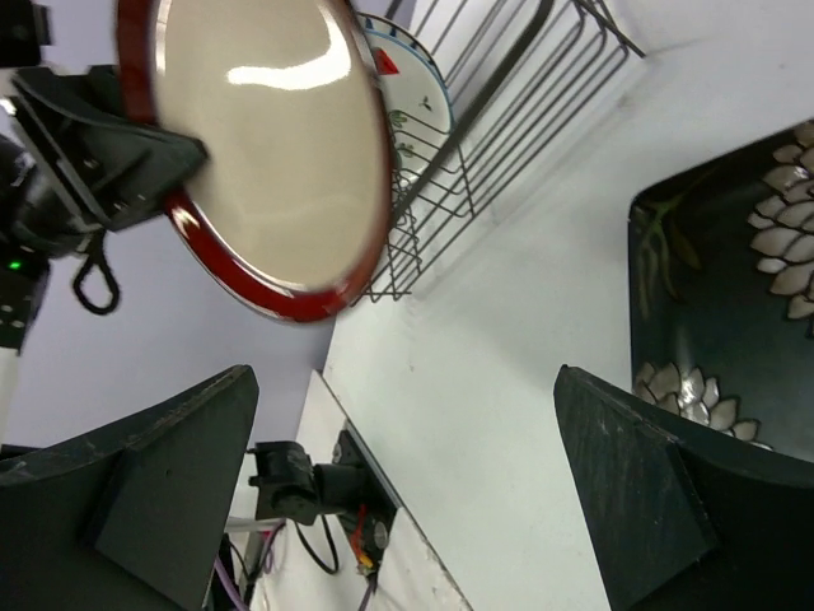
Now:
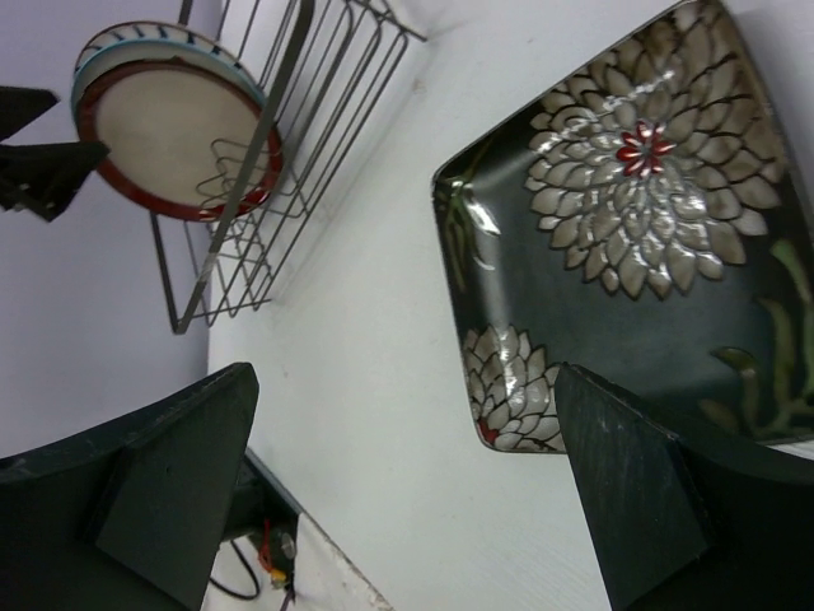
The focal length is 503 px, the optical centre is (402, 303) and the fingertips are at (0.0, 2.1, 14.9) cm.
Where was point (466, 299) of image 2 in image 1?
[647, 330]
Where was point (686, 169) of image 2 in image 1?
out of view
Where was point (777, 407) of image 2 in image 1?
out of view
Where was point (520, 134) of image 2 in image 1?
[754, 165]
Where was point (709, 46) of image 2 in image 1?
out of view
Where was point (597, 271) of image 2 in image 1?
out of view
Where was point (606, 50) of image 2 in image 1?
out of view
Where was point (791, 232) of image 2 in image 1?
out of view
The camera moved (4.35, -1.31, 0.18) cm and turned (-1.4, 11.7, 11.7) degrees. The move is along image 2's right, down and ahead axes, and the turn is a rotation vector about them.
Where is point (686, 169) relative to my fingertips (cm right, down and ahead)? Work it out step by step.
Same point in image 1: out of view, so can't triangulate
Depth by eye ≈ 22.8 cm
Right of the camera = (x - centre x) * depth / focal length = (686 - 402) * 22.8 / 503 = 12.9 cm
Down from the camera = (y - centre y) * depth / focal length = (169 - 303) * 22.8 / 503 = -6.1 cm
From the fingertips = (right, down, depth) - fingertips = (12.9, -6.1, 22.8) - (0.0, 2.1, 14.9) = (12.9, -8.2, 7.9) cm
If I closed now, would that point be between the fingertips? no
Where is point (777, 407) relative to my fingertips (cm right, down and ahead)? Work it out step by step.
Same point in image 1: out of view, so can't triangulate
Depth by eye ≈ 19.3 cm
Right of the camera ≈ 14.6 cm
Down from the camera ≈ 4.1 cm
From the fingertips = (right, down, depth) - fingertips = (14.6, 4.1, 19.3) - (0.0, 2.1, 14.9) = (14.6, 2.0, 4.4) cm
If I closed now, would that point be between the fingertips? no
